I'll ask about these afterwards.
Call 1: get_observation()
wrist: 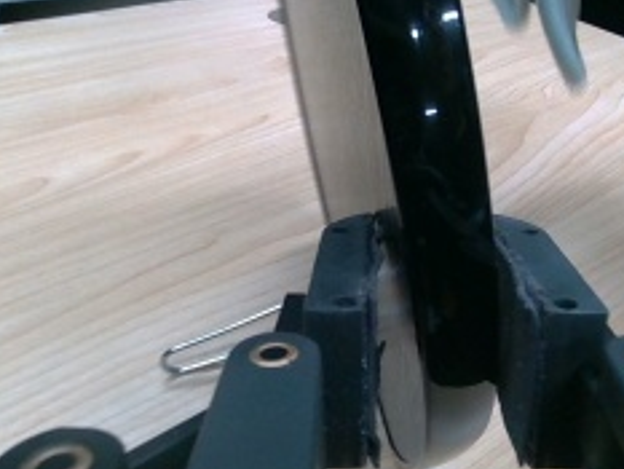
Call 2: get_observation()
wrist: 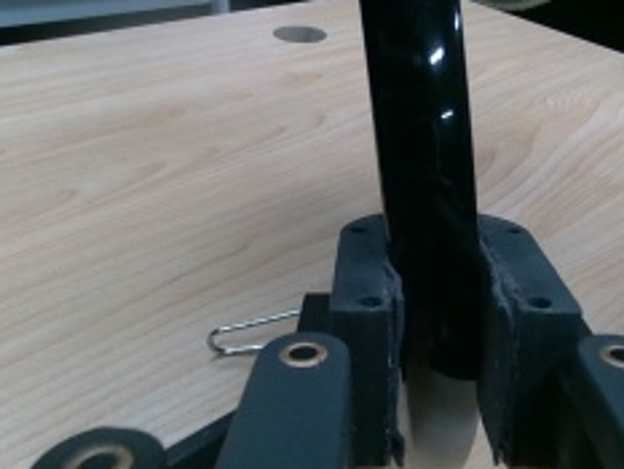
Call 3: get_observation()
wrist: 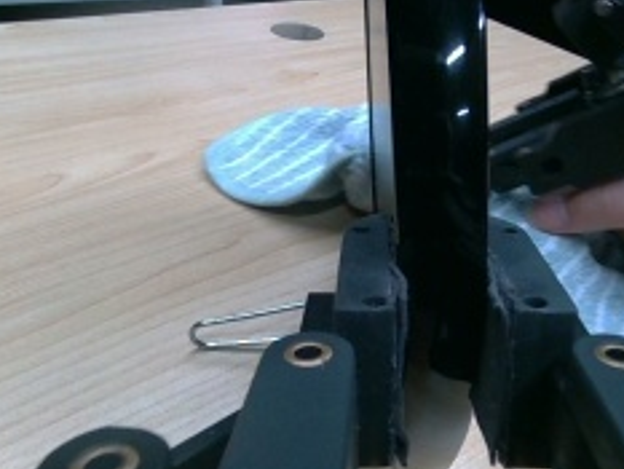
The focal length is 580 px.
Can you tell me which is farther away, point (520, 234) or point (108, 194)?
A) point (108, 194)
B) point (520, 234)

A

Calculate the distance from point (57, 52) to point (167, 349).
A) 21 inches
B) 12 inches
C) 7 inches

B

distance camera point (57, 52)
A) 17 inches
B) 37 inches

A

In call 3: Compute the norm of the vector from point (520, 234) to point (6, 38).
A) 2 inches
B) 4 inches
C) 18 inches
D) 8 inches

C

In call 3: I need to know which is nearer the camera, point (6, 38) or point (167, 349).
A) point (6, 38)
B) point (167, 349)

B

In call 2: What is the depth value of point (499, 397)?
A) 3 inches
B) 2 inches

A

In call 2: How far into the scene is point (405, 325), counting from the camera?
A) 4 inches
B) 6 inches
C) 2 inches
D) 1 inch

A

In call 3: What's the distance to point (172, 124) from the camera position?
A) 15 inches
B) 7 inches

A

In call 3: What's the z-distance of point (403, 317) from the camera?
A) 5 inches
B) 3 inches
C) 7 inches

B

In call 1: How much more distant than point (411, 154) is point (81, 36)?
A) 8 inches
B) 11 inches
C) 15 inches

C

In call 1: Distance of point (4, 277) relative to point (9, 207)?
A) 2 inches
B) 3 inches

A

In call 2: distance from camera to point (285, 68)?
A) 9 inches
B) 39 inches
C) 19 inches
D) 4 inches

C

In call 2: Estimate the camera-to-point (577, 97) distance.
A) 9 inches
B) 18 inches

B

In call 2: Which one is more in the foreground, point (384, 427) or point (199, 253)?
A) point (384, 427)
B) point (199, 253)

A

